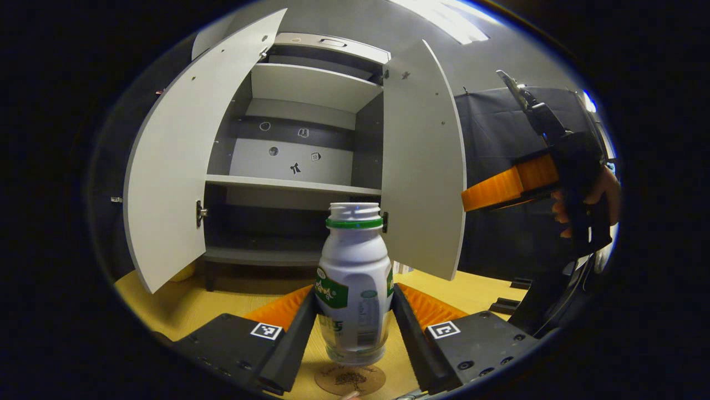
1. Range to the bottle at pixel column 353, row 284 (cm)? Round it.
10 cm.
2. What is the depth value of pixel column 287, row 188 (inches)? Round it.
17 in.
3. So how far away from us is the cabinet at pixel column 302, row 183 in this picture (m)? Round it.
0.41 m.
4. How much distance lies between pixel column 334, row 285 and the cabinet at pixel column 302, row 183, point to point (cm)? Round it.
35 cm.
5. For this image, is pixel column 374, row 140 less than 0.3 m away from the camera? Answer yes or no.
No.
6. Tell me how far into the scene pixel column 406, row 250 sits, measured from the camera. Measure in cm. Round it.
40 cm.
